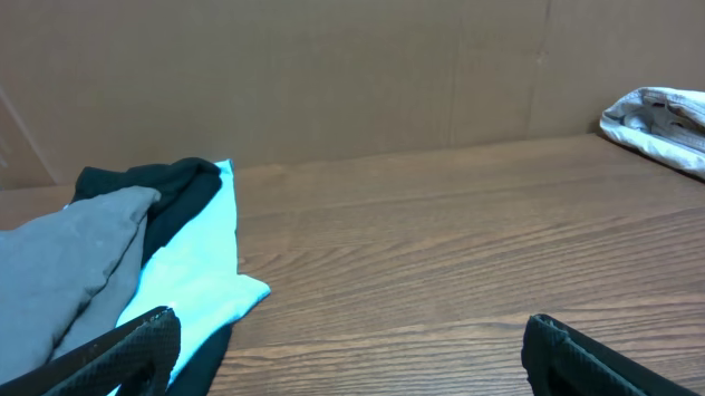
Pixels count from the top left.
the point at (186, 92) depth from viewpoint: 543 millimeters.
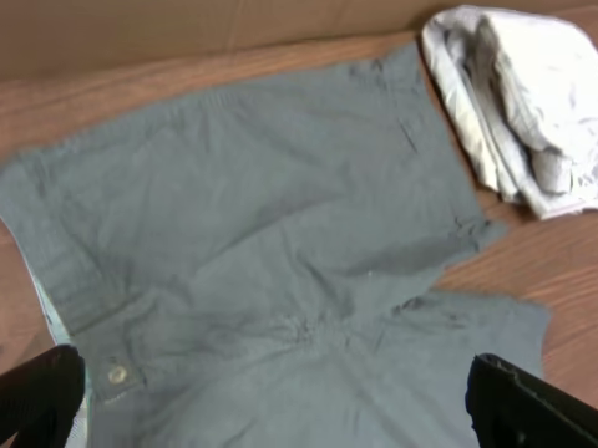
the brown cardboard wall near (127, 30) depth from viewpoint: 379 millimeters.
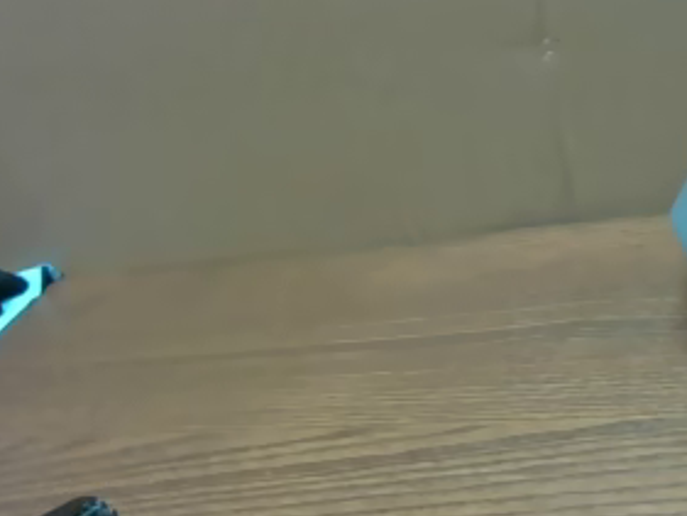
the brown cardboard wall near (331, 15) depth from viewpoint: 618 millimeters.
